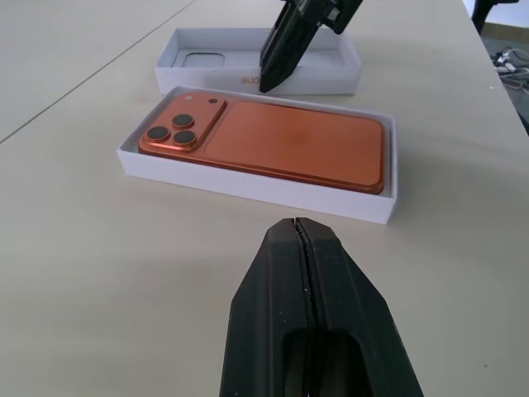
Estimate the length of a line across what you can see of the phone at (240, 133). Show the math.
Physical size ≈ 15.5 cm
Endpoints: (156, 120), (385, 158)
Size in the image = √((385 - 156)² + (158 - 120)²) = 232 px
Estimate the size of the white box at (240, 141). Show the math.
Physical size ≈ 17.4 cm
Endpoints: (141, 123), (397, 171)
Size in the image = √((397 - 141)² + (171 - 123)²) = 260 px
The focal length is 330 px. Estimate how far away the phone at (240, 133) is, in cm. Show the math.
Distance = focal length × physical size / size in the image = 330 × 15.5 / 232 = 22.0 cm
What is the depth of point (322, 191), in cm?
18.7
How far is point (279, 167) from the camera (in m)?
0.19
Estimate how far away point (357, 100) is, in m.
0.29
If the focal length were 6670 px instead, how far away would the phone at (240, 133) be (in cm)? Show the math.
Distance = focal length × physical size / size in the image = 6670 × 15.5 / 232 = 445.6 cm
